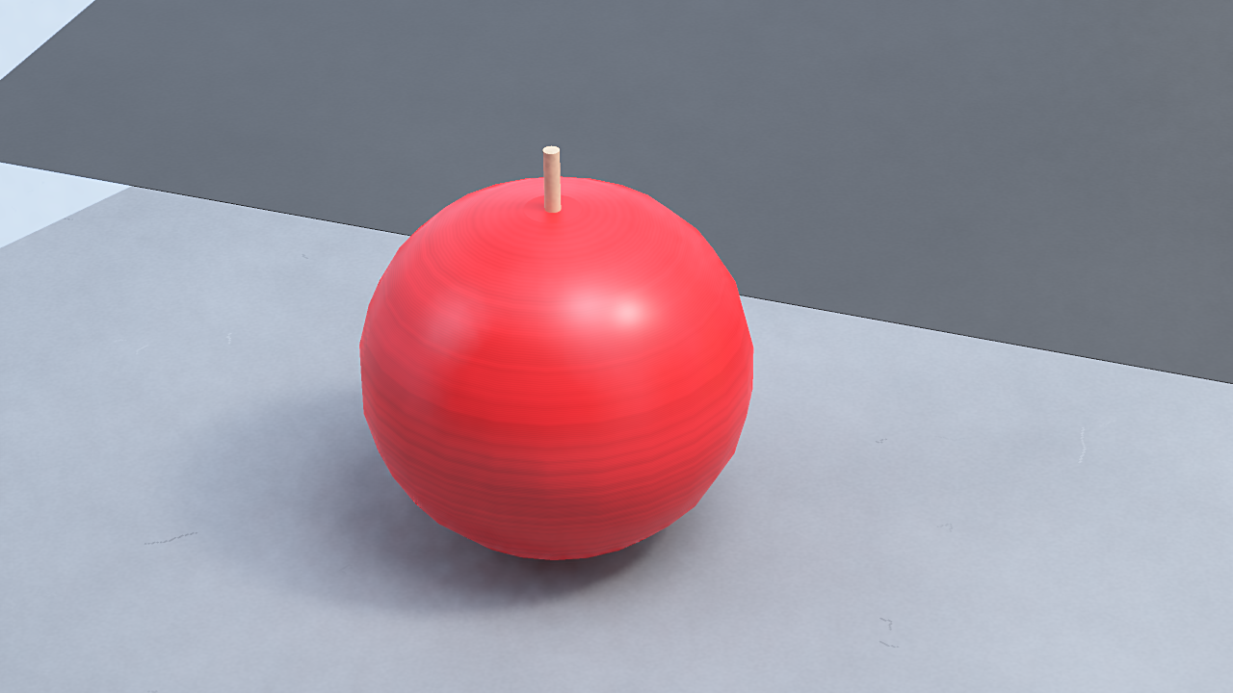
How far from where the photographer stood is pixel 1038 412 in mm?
501

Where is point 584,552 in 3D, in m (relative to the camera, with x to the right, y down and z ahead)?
(-0.005, 0.032, 0.452)

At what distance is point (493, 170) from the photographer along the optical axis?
0.574 meters

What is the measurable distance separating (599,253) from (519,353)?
0.020 m

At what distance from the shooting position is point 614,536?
448 mm

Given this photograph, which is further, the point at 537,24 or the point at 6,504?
the point at 537,24

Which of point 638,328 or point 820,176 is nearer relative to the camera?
point 638,328

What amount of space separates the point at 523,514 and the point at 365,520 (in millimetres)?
44

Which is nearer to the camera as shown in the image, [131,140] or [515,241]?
[515,241]

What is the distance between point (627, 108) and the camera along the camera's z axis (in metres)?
0.596

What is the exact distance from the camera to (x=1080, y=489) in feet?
1.579

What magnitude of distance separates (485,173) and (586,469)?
14.9cm

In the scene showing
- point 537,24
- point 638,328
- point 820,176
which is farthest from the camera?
point 537,24

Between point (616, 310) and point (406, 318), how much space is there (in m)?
0.032

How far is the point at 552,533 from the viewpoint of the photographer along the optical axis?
44.3cm

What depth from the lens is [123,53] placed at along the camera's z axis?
24.38 inches

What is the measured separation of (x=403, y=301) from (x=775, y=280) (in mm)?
113

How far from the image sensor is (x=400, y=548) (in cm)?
46.9

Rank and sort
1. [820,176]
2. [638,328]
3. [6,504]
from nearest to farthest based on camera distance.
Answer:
[638,328] → [6,504] → [820,176]

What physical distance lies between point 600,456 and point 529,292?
0.027 metres

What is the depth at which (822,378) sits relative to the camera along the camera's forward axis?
0.510 meters

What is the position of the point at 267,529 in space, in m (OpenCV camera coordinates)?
(-0.056, 0.030, 0.474)

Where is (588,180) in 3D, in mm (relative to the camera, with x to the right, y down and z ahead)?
(-4, -26, 459)
